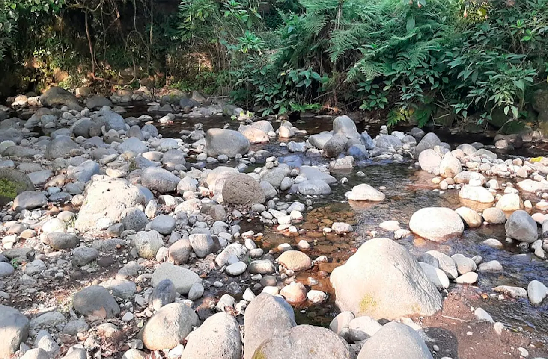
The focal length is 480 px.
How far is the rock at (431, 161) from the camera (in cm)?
567.2
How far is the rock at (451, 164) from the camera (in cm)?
532.4
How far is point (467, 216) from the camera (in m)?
4.008
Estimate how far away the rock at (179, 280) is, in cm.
310.5
